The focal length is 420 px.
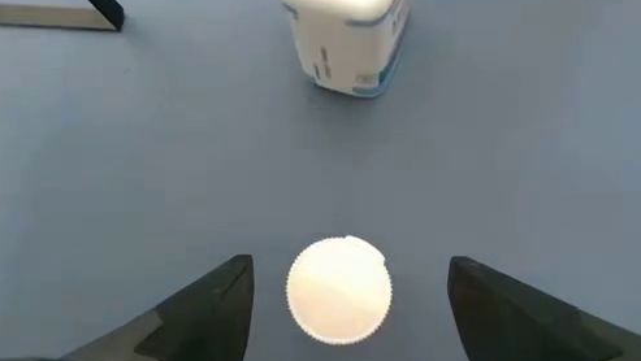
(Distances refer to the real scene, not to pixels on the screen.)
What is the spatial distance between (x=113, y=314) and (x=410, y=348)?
0.121m

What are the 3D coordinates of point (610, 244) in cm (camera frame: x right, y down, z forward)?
(10.8, 2.4, 15.5)

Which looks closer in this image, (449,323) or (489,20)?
(449,323)

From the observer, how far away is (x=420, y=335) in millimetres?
155

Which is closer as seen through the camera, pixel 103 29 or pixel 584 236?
pixel 584 236

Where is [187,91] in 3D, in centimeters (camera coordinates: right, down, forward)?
(-6.0, -4.0, 19.1)

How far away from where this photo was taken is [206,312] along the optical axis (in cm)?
7.1

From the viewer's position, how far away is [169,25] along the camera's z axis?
7.88 inches

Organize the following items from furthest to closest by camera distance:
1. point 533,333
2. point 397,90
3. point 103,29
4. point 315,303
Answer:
point 103,29 → point 397,90 → point 315,303 → point 533,333

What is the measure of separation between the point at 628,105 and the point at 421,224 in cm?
9.3

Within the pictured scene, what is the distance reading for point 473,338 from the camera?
91 mm

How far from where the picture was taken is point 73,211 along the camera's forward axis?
0.183 meters

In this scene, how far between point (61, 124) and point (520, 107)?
0.202 m

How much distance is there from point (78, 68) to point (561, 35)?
0.709 ft

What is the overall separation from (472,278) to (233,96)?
5.26 inches

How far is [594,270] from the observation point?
0.154m

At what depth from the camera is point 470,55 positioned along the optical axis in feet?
0.588

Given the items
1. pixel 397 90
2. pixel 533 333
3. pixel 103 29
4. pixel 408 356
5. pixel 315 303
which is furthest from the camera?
pixel 103 29

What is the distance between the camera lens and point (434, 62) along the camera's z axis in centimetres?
18.0

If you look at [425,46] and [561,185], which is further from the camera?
[425,46]

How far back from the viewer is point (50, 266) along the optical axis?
178mm

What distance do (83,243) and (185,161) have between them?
57mm

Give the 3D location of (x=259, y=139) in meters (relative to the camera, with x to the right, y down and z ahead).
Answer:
(-0.026, -0.017, 0.181)
